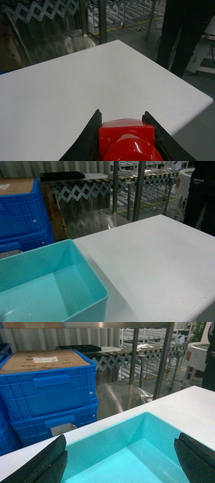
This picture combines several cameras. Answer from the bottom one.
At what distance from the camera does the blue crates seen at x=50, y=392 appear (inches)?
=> Approximately 17.9 inches.
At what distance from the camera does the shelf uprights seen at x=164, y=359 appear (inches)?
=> Approximately 42.4 inches.
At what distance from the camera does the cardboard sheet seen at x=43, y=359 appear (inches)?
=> Approximately 23.1 inches.
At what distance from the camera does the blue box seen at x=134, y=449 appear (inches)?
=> Approximately 16.0 inches.
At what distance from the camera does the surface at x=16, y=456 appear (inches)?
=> Approximately 15.4 inches.
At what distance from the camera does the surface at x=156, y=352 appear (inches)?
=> Approximately 74.5 inches.
